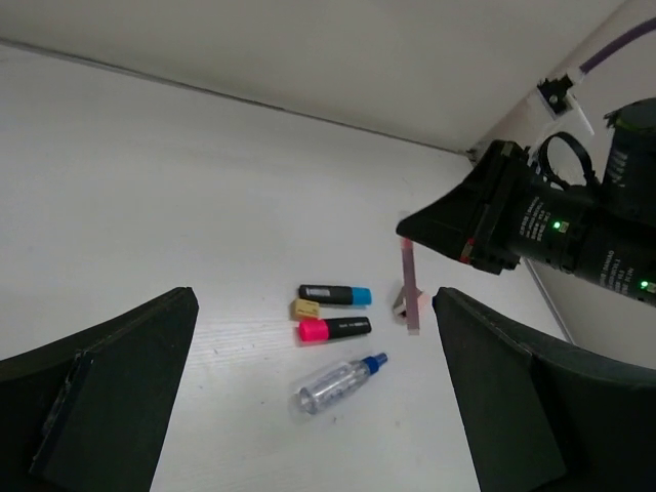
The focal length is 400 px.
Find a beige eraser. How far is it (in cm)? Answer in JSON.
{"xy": [305, 310], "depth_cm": 49.8}
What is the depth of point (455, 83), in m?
0.792
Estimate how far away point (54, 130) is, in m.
0.470
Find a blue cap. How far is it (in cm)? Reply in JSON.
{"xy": [361, 294], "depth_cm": 54.9}
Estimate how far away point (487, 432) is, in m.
0.103
